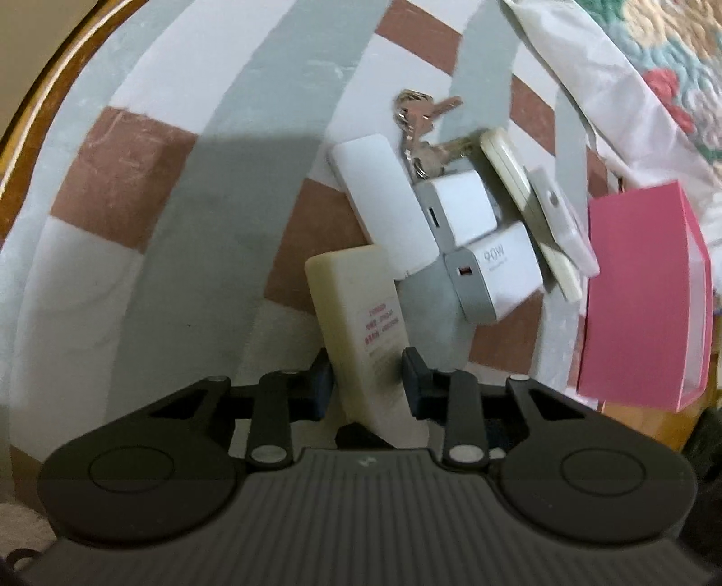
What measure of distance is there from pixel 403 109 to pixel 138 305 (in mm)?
196

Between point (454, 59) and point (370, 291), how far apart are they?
0.222m

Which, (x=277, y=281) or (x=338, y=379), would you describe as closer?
(x=338, y=379)

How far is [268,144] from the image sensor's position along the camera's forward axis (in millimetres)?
168

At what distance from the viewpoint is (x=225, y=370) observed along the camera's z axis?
5.97 inches

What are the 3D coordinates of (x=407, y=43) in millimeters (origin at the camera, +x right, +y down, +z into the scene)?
(33, -182, 214)

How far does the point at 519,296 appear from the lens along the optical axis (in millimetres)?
199

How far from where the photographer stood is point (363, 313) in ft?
0.457

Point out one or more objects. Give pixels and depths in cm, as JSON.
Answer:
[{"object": "flat white case", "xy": [384, 202], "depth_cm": 18.8}, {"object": "cream remote control", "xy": [361, 334], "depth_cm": 13.8}, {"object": "checked cloth", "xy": [190, 235], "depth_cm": 15.0}, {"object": "pink box", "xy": [645, 298], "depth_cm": 22.0}, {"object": "small white charger", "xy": [460, 207], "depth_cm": 18.9}]

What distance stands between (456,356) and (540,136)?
8.81 inches

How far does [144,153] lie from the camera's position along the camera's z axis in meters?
0.140

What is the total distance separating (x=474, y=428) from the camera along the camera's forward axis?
0.226 ft

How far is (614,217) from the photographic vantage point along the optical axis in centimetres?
26.3

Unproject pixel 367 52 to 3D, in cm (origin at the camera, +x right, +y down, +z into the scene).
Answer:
(0.2, -15.9, 19.9)

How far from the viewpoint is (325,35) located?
186 millimetres

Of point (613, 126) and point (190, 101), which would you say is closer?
point (190, 101)

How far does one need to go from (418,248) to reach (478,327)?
7.1 centimetres
